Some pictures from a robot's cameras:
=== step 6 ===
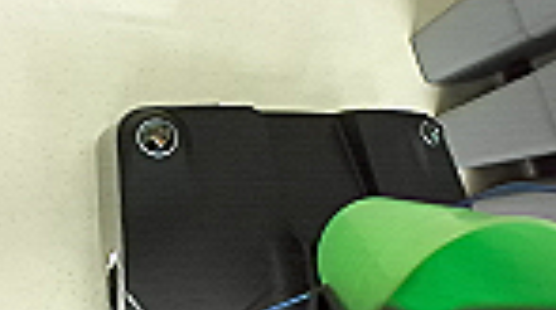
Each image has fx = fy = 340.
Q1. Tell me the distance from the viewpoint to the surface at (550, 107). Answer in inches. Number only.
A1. 33.5

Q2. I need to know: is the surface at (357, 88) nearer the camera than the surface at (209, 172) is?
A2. No.

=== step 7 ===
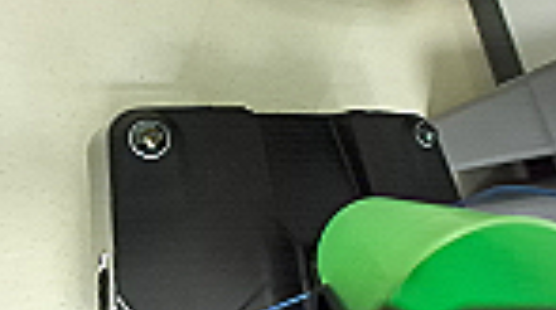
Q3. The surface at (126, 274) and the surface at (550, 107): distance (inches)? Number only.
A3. 37.8

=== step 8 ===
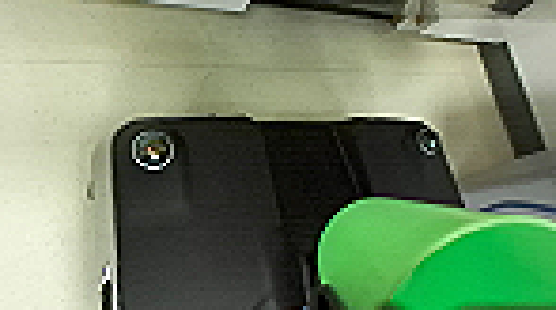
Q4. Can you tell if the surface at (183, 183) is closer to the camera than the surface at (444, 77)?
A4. Yes.

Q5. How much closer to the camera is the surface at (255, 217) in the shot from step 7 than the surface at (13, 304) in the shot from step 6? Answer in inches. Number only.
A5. 4.5

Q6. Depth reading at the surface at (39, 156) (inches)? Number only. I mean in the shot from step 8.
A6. 26.5

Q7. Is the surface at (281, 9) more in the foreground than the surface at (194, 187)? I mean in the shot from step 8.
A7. No.

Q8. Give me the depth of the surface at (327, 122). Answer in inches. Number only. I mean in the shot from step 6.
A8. 26.6

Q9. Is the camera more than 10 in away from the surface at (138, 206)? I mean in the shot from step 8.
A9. Yes.

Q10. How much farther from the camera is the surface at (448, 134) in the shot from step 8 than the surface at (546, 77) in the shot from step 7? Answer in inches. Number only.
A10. 15.7

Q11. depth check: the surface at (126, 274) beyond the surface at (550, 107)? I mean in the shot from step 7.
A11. No.

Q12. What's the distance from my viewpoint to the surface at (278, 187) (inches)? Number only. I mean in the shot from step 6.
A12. 20.4

